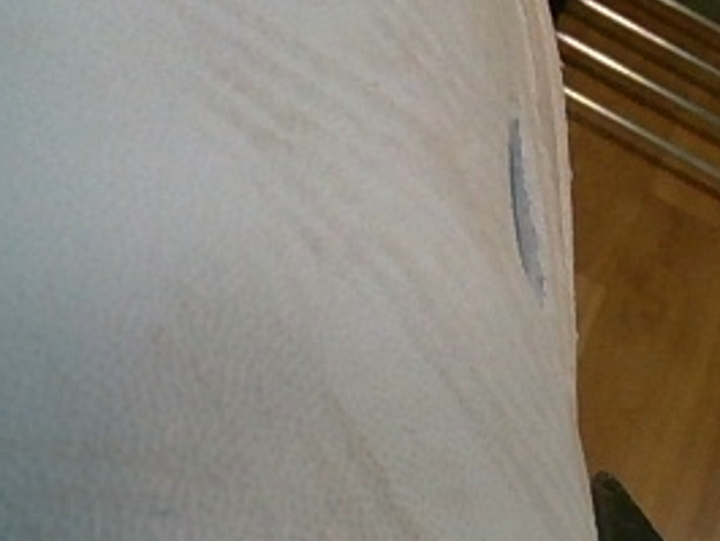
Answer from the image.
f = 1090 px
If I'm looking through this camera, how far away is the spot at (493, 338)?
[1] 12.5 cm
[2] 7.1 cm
2
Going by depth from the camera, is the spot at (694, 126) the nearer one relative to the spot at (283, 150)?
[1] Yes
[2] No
2
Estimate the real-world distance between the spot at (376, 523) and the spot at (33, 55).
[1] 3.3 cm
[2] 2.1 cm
1
